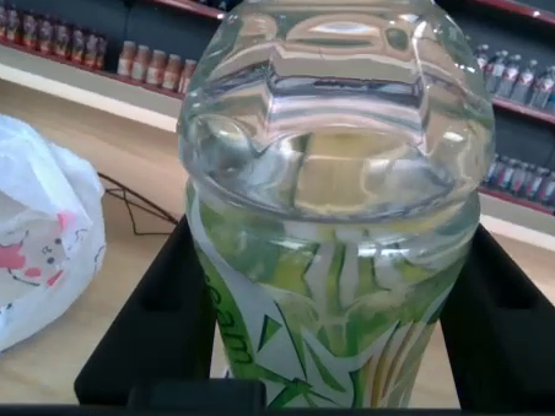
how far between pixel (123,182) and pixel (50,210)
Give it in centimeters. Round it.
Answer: About 21 centimeters apart.
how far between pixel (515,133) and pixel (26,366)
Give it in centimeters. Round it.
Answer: About 198 centimeters apart.
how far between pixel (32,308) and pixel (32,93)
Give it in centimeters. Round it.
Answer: About 42 centimeters apart.
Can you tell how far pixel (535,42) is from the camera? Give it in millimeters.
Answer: Close to 1687 millimeters.
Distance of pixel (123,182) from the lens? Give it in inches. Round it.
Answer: 26 inches from the camera.
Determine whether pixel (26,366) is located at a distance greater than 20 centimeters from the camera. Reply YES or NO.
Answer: YES.
